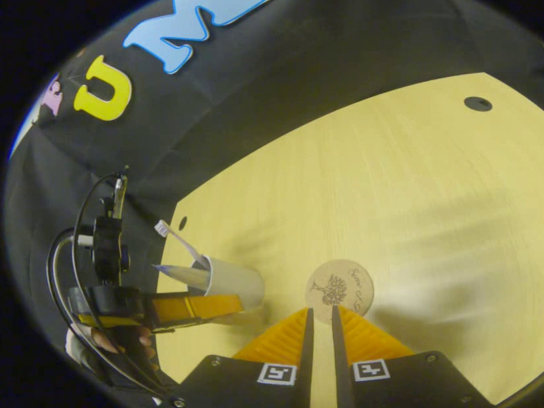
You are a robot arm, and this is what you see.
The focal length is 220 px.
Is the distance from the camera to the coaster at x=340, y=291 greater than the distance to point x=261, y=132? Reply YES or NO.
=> NO
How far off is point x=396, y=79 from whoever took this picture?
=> It's about 32.8 cm away.
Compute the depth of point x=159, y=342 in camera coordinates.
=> Point x=159, y=342 sits about 52.5 cm away.
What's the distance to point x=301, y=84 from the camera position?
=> Point x=301, y=84 sits about 39.9 cm away.
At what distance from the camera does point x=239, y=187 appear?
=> I'd say 53.7 cm.
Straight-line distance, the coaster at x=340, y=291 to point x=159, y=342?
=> roughly 71.2 cm
